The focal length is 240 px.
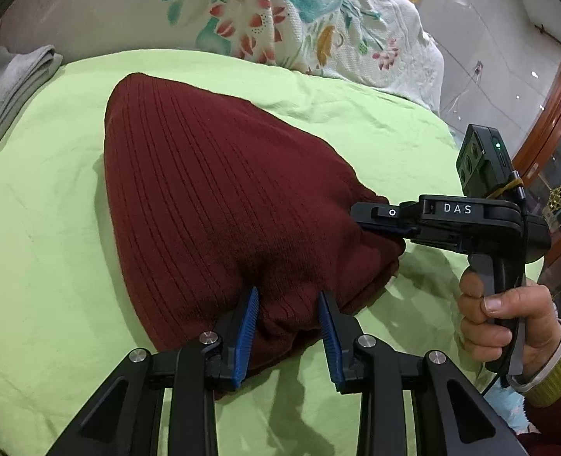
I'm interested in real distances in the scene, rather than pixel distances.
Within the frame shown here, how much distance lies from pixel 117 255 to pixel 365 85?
76.0cm

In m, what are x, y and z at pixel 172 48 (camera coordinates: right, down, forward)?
(-0.227, -0.375, 0.358)

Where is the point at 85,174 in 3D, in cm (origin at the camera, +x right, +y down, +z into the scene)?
(-18.5, -5.2, 16.8)

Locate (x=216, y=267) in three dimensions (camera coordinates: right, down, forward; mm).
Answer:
(-31, 19, 113)

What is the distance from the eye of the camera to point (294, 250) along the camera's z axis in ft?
0.412

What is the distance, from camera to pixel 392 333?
0.171 metres

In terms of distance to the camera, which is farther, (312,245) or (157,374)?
(312,245)

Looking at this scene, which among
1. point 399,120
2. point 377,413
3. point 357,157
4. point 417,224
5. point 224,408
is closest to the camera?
point 377,413

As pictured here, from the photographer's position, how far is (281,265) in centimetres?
12.4

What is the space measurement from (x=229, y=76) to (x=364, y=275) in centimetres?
40.1

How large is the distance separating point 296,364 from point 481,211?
0.159 metres

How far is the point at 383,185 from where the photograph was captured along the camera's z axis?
1.055 ft

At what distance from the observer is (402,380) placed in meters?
0.060

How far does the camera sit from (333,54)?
0.511 meters

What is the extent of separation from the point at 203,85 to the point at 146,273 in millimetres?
342

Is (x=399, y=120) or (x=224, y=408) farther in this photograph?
(x=399, y=120)

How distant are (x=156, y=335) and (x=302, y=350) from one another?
9.0 cm

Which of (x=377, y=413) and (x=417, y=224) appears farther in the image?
(x=417, y=224)

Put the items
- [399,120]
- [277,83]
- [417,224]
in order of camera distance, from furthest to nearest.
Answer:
[399,120] → [277,83] → [417,224]

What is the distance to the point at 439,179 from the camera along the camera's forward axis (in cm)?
39.5

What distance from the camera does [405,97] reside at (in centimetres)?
70.0

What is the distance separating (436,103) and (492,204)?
1010mm

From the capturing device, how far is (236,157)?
140mm
